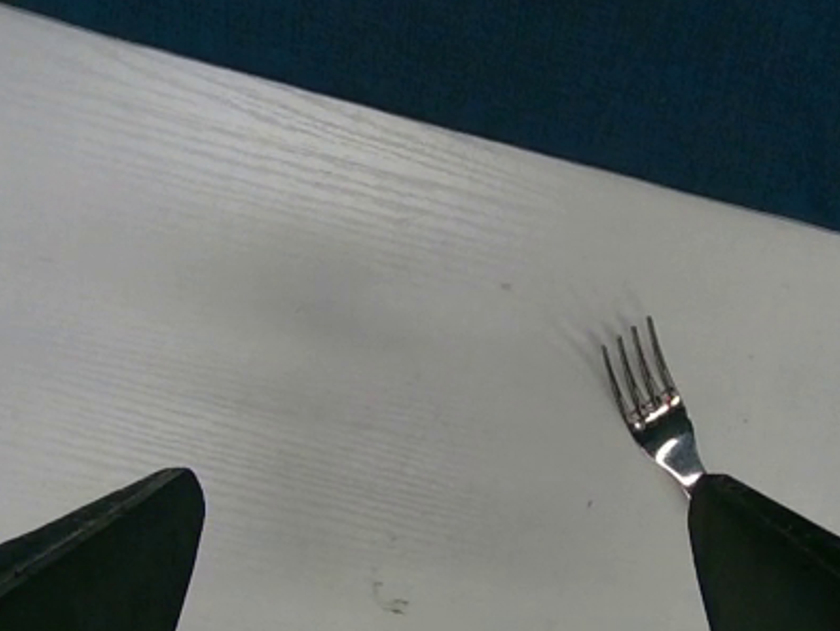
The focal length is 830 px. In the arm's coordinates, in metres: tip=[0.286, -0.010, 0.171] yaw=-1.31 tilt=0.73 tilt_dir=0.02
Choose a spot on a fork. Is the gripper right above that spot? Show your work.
Fork: pixel (650, 409)
Spot straight below the gripper: (371, 366)
Gap right in the picture ≈ 0.107 m
Gap up in the picture ≈ -0.019 m
Picture right, in the arm's axes = (cos(yaw), sin(yaw)) = (cos(-1.31), sin(-1.31)) = (0.258, -0.966)
Picture up, in the arm's axes = (-sin(yaw), cos(yaw)) = (0.966, 0.258)
Move = gap right * picture right + gap up * picture up = 0.107 * (0.258, -0.966) + (-0.019) * (0.966, 0.258) = (0.009, -0.108) m
Goal = tip + move = (0.286, -0.010) + (0.009, -0.108) = (0.295, -0.118) m
Distance to move = sqrt(0.009^2 + (-0.108)^2) = 0.108 m
Lined up (within 0.02 m)? 0.108 >= 0.02, so no
